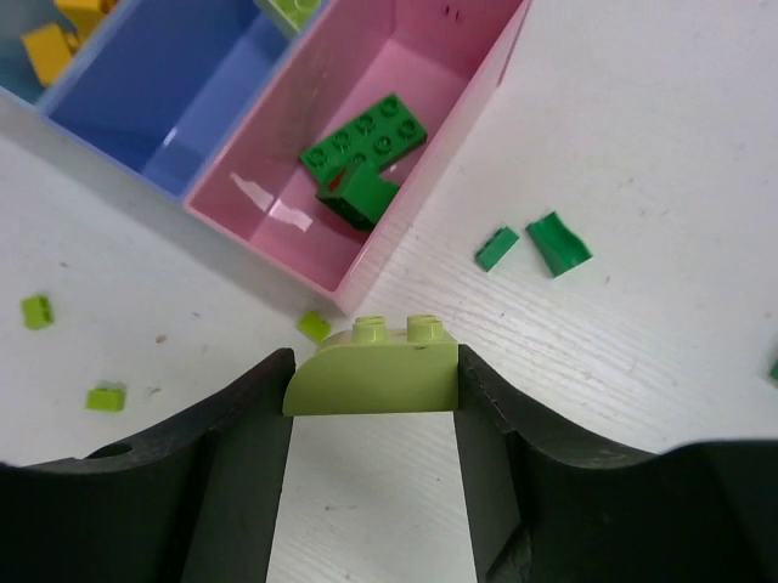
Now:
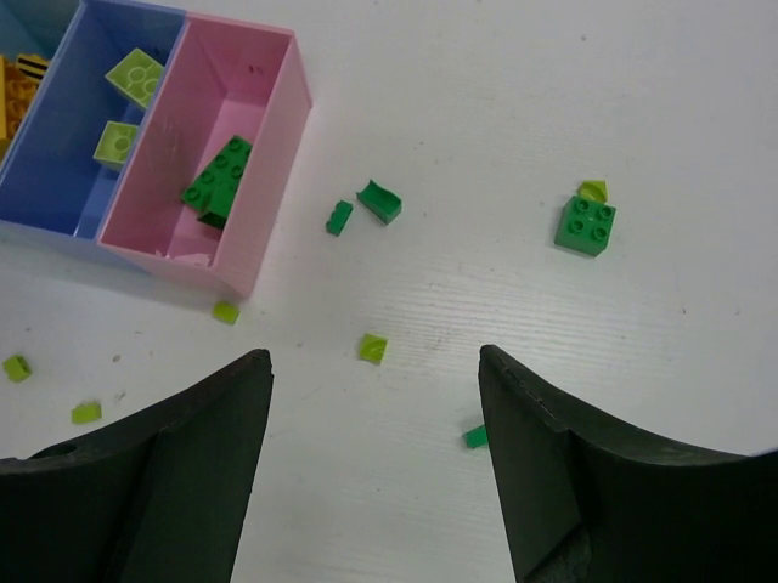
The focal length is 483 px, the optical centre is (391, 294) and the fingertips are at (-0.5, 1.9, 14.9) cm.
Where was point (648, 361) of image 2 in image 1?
out of view
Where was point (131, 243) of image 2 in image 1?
[226, 214]
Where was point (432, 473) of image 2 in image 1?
out of view
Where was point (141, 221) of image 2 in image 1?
[243, 181]
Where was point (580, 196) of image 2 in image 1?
out of view
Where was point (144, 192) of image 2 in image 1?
[261, 143]
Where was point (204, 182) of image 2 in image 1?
[336, 146]
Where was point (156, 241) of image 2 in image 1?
[252, 208]
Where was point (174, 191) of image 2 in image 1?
[294, 145]
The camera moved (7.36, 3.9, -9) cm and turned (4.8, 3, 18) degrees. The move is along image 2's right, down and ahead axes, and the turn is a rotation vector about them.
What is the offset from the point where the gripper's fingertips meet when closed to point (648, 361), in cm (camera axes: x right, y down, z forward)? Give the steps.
Same point in image 1: out of view, so can't triangulate
Estimated depth ~ 32.6 cm
Right of the camera ~ 17.6 cm
Down from the camera ~ 4.5 cm
From the fingertips = (right, down, depth) - fingertips = (17.6, 4.5, 32.6) - (-0.5, 1.9, 14.9) = (18.1, 2.6, 17.7) cm
If I closed now, would that point be between the fingertips? no
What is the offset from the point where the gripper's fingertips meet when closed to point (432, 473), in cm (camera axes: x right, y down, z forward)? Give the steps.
Same point in image 1: out of view, so can't triangulate
Estimated depth ~ 31.2 cm
Right of the camera = (x - centre x) * depth / focal length = (432 - 391) * 31.2 / 483 = 2.6 cm
Down from the camera = (y - centre y) * depth / focal length = (473 - 294) * 31.2 / 483 = 11.6 cm
From the fingertips = (right, down, depth) - fingertips = (2.6, 11.6, 31.2) - (-0.5, 1.9, 14.9) = (3.1, 9.7, 16.3) cm
If I closed now, would that point be between the fingertips? no
